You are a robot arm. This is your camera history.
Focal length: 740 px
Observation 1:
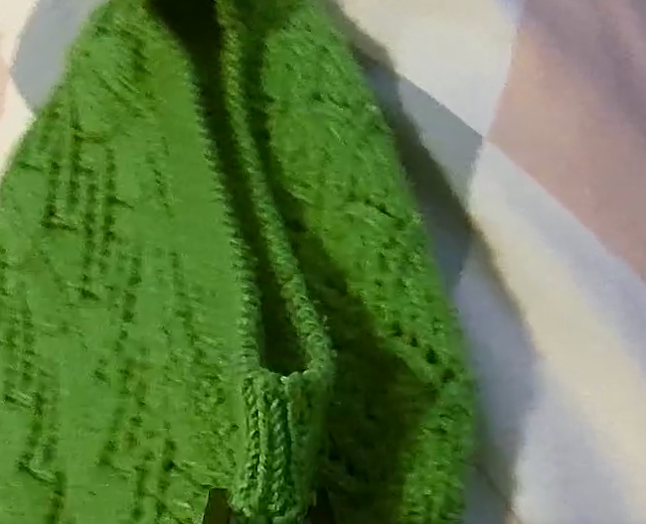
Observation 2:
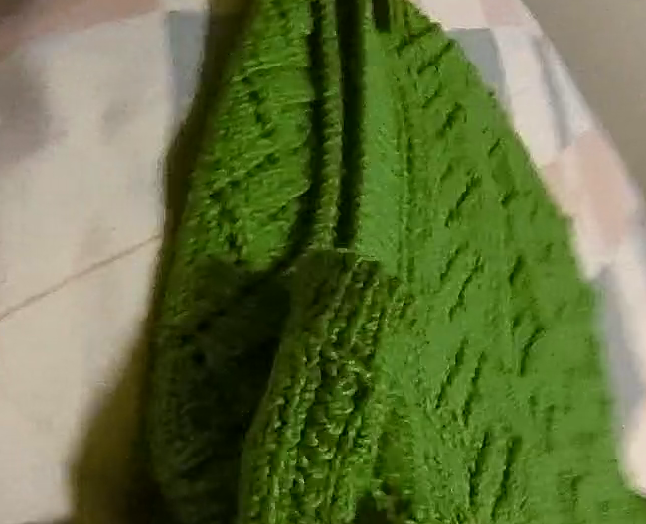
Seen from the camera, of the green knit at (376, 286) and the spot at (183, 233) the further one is the spot at (183, 233).
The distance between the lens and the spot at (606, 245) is 718 millimeters.
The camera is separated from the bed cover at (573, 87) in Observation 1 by 177 millimeters.
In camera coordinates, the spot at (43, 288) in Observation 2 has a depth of 136 millimeters.
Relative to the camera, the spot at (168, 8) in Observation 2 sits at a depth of 206 millimeters.
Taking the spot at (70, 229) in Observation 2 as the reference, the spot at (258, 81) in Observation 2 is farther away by 52 millimeters.
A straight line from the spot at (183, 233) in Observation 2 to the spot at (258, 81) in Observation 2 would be 57 millimeters long.
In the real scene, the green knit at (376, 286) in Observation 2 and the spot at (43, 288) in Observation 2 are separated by 63 millimeters, point to point.
